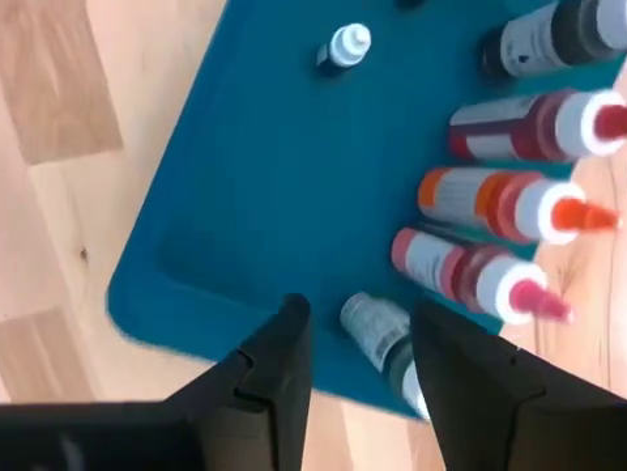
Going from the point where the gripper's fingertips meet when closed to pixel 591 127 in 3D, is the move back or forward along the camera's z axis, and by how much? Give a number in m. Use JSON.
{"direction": "forward", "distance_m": 0.068}

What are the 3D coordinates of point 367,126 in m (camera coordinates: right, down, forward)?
(0.033, -0.065, 0.254)

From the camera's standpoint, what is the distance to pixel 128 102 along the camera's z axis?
22.0cm

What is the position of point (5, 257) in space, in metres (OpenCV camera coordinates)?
(-0.156, 0.011, 0.217)

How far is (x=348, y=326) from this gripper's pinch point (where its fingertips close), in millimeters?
151

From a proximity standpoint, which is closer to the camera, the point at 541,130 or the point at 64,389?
the point at 541,130

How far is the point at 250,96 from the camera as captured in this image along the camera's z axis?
0.23 metres

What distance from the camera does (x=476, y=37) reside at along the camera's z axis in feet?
0.86

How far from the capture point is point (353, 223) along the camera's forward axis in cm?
26.2

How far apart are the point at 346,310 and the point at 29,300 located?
17.4 centimetres

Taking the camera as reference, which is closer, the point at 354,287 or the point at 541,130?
the point at 541,130

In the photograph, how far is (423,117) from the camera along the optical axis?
262mm

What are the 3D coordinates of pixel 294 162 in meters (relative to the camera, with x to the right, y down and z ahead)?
(-0.011, -0.042, 0.246)

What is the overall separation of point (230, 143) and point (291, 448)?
0.616ft

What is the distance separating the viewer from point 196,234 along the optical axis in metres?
0.24

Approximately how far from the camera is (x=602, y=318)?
0.33 meters

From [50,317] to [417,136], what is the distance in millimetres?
233

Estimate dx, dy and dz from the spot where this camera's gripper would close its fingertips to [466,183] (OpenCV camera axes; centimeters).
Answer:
(6.9, -4.7, 11.5)

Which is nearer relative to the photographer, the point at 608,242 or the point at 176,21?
the point at 176,21

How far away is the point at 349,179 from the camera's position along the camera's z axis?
0.26 meters

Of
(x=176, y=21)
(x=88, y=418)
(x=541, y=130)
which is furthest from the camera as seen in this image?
(x=176, y=21)

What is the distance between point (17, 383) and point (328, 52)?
24.0 cm

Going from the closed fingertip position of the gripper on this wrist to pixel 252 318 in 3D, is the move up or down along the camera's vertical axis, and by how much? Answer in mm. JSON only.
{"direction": "down", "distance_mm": 30}

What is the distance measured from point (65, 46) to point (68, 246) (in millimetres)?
99

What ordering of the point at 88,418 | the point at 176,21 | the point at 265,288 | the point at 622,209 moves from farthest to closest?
the point at 622,209, the point at 265,288, the point at 176,21, the point at 88,418

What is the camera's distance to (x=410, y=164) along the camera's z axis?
0.27 metres
